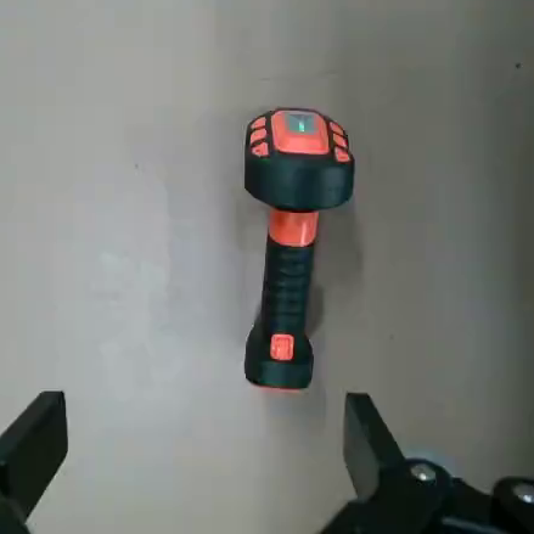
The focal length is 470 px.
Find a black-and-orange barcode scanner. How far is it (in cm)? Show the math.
Location: (292, 243)
Edge pixels: (299, 110), (299, 388)
Size in the image = 388 - 110 = 278 px
Actual size ~ 19.8 cm
Distance = focal length * actual size / size in the image = 470 * 19.8 / 278 = 33.5 cm
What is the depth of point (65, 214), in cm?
38.5
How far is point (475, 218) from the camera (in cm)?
37.6
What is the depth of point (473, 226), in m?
0.38
